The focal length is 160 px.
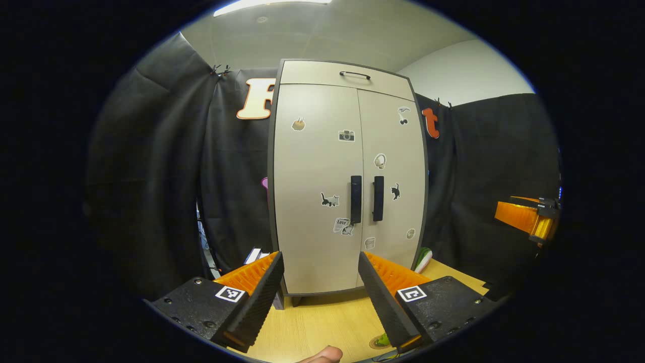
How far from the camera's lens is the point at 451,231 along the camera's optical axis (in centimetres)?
93.4

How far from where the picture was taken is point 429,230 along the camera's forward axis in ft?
3.188

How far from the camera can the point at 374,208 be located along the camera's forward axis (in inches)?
16.84

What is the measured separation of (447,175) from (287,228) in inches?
46.63

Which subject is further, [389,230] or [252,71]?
[252,71]

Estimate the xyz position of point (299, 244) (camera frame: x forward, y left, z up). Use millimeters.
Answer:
(424, 63, -194)

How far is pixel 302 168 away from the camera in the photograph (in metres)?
0.417

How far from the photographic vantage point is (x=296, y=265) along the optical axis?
0.426 metres

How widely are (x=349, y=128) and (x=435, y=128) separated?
0.951 meters

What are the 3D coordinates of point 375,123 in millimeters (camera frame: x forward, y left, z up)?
(445, -164, 209)

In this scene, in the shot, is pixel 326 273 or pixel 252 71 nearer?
pixel 326 273

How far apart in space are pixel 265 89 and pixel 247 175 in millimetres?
525

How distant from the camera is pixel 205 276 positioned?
1.687ft

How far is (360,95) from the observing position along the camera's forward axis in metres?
0.436

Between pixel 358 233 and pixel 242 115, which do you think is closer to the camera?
pixel 358 233

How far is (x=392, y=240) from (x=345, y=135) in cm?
40.6

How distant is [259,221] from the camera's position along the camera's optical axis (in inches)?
29.55

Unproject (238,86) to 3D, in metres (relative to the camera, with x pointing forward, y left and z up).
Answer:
(0.654, 0.462, 0.611)

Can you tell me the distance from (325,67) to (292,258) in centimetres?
71.3

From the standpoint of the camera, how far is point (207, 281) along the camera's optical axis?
65 mm

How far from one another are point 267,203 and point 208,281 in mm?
717
